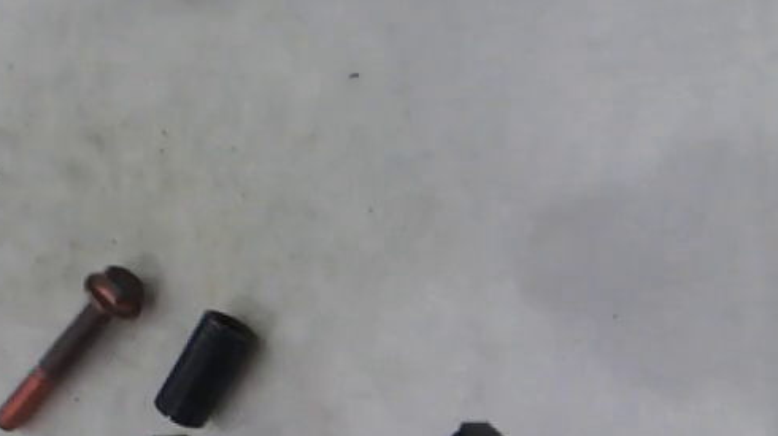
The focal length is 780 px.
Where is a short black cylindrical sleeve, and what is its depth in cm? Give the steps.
Location: (204, 367)
Edges: (178, 424), (237, 321)
Size in the image = √((237 − 178)² + (424 − 321)²) = 119 px
True size ≈ 3.4 cm
Depth = focal length × true size ÷ size in the image = 780 × 3.4 ÷ 119 = 22.3 cm
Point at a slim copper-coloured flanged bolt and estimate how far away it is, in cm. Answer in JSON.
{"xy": [72, 351], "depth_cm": 24.6}
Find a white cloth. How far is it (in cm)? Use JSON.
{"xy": [515, 111], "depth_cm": 20.4}
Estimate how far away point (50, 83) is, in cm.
25.7
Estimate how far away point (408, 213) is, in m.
0.212
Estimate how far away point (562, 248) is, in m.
0.198
